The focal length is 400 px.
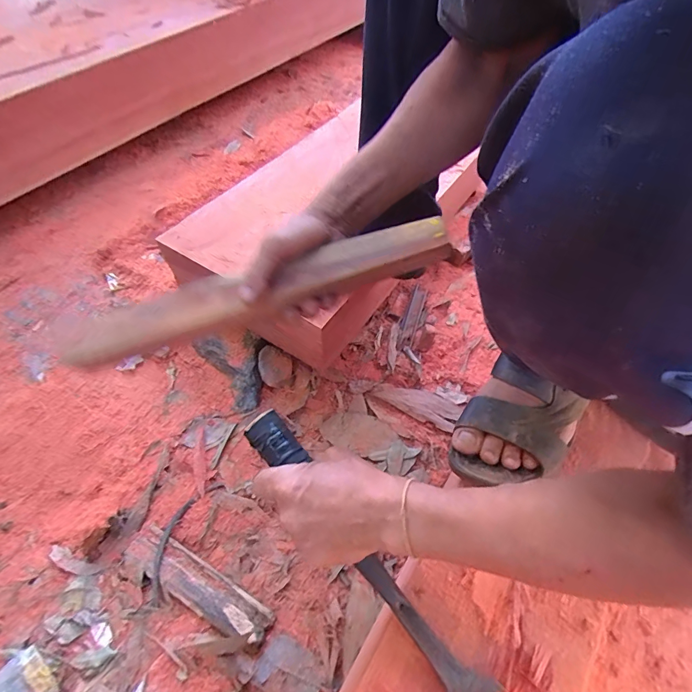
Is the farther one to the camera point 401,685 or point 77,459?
point 77,459

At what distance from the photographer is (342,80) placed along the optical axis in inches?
48.18

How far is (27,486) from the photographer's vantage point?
0.592 metres

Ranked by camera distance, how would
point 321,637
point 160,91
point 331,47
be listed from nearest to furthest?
point 321,637, point 160,91, point 331,47

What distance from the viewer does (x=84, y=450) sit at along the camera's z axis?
0.626 metres

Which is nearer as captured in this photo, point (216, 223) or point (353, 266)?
point (353, 266)

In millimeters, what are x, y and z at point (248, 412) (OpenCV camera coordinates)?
(-168, 115, 686)

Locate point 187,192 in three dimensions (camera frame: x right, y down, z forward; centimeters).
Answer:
(-34.9, -33.7, 87.5)

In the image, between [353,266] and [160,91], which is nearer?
[353,266]

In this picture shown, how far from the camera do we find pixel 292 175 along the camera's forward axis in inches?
30.63

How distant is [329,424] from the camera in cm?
69.3

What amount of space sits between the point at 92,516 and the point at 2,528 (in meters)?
0.122

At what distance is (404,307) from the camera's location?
32.21 inches

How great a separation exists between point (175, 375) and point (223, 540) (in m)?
0.292

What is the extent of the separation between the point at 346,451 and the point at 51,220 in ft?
2.745

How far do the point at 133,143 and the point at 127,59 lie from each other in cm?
22.6

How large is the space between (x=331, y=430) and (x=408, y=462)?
0.141 meters

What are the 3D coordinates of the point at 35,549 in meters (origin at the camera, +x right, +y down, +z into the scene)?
(-0.436, 0.286, 0.558)

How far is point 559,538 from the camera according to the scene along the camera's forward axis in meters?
0.250

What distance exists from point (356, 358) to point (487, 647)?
0.494 meters

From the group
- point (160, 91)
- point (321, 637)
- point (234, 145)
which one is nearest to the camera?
point (321, 637)

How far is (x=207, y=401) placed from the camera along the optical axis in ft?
2.295

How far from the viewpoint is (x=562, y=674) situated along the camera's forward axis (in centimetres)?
32.7
